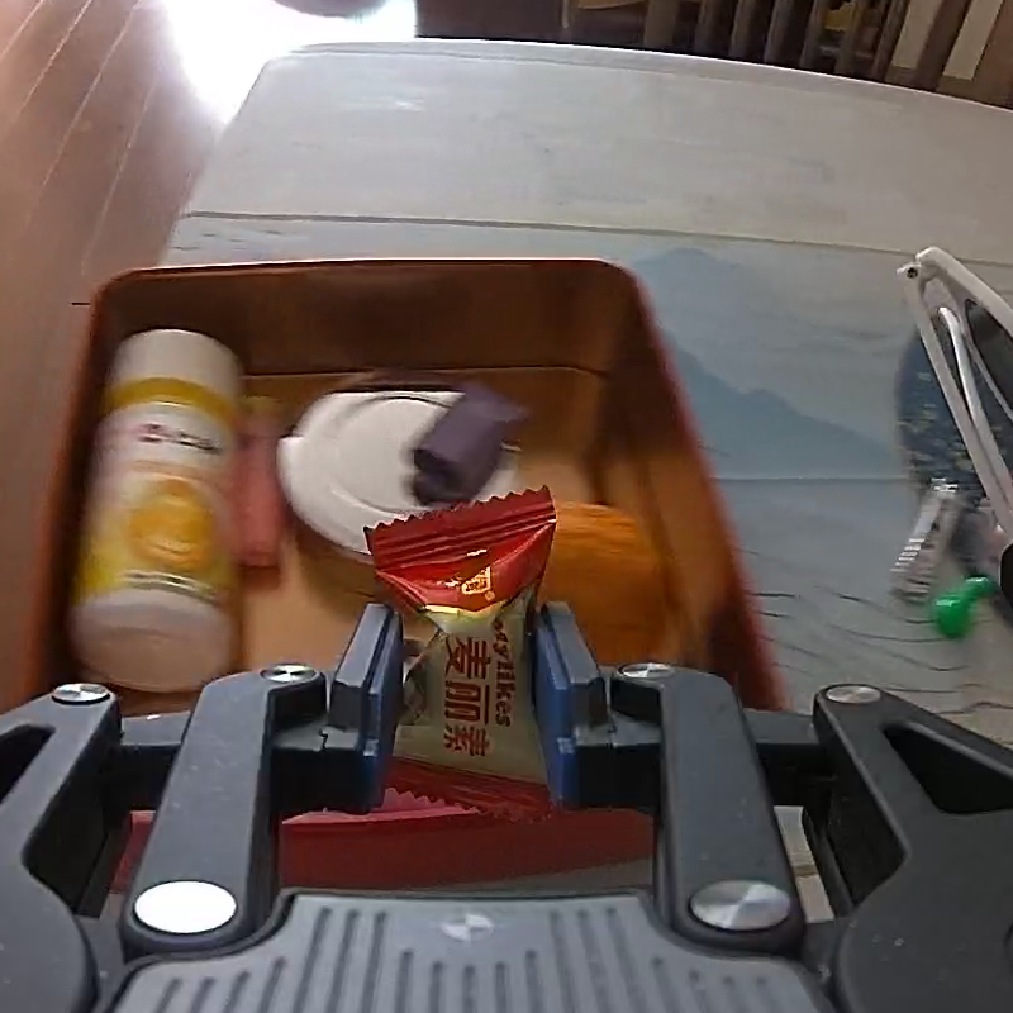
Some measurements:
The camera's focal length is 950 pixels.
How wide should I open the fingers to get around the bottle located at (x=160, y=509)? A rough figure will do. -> Best guess: 44 millimetres.
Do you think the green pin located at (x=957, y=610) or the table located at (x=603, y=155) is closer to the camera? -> The nearer one is the green pin.
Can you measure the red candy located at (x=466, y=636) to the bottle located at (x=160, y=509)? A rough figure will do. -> Somewhere around 132 millimetres.
